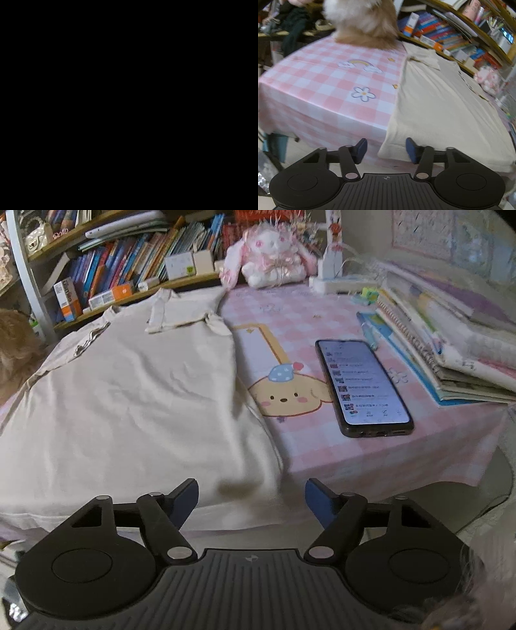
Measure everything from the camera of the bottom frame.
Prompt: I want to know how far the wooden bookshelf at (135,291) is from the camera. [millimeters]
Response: Estimated at 590 mm.

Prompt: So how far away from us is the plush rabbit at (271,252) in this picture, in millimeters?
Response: The camera is 467 mm from the plush rabbit at (271,252).

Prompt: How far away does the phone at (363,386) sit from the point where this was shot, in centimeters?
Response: Depth: 22.7 cm.

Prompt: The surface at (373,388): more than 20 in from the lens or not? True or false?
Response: false

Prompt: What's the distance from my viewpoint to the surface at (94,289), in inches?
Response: Depth: 21.8 in.

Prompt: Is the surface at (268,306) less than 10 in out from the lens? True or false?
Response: false

